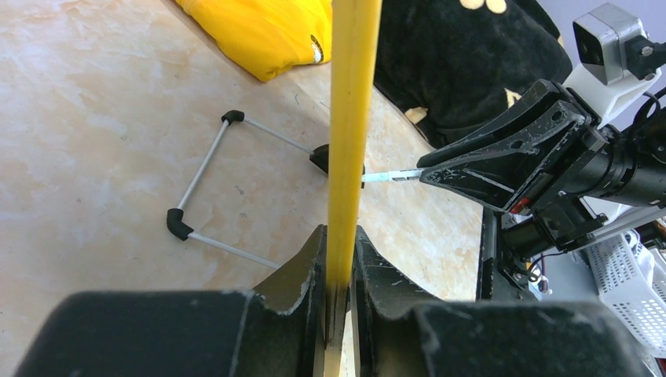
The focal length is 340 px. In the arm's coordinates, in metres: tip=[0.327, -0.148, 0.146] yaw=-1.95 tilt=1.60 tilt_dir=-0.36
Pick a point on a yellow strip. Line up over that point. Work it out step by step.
Yellow strip: at (354, 109)
Going straight down, the gripper lands at: (227, 329)
Error right in the picture ≈ -0.045 m (measured in the arm's xy plane; from this camera angle, the point appears right of the landing spot)
Error up in the picture ≈ -0.031 m (measured in the arm's xy plane; from this camera angle, the point appears above the landing spot)
Picture right, in the arm's axes = (cos(yaw), sin(yaw)) = (cos(-1.95), sin(-1.95)) = (-0.370, -0.929)
Picture up, in the arm's axes = (-sin(yaw), cos(yaw)) = (0.929, -0.370)
Move = error right × picture right + error up × picture up = -0.045 × (-0.370, -0.929) + (-0.031) × (0.929, -0.370) = (-0.012, 0.053) m
New position = tip + move = (0.327, -0.148) + (-0.012, 0.053) = (0.315, -0.095) m
Length of the move = √((-0.012)² + 0.053²) = 0.054 m
Lined up already (within 0.02 m)? 0.054 ≥ 0.02, so no
